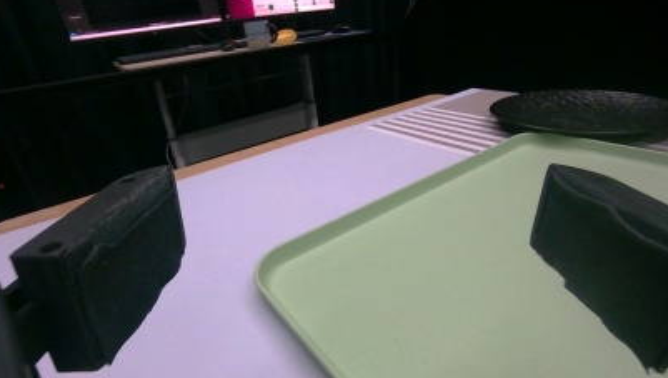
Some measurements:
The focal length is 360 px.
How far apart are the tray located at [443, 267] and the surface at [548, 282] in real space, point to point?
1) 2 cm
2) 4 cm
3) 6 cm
3
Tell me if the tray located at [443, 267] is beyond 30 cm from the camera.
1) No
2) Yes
1
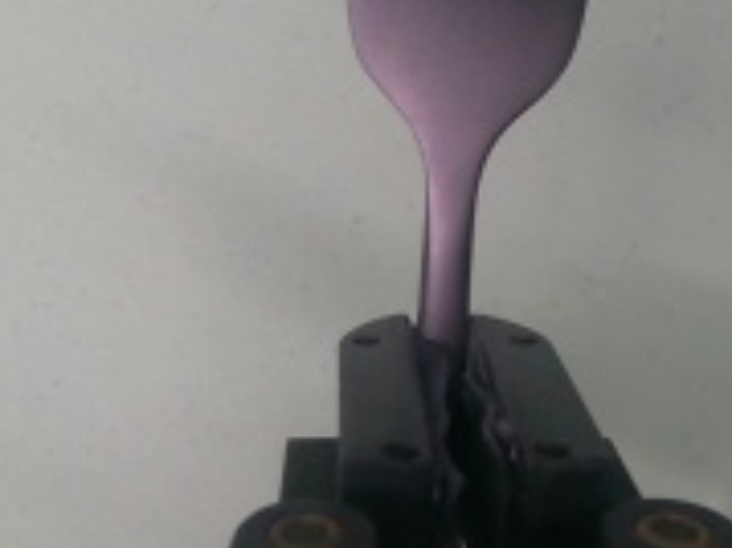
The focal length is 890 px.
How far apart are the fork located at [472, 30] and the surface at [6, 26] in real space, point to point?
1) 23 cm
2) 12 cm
2
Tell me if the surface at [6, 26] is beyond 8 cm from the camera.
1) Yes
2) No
1
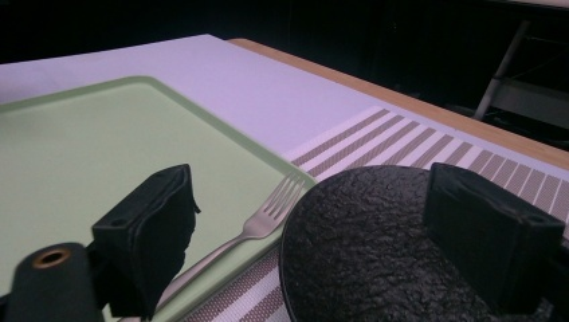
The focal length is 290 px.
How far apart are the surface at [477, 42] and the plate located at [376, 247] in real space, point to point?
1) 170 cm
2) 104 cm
1
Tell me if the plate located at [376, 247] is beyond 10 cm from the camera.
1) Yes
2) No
1
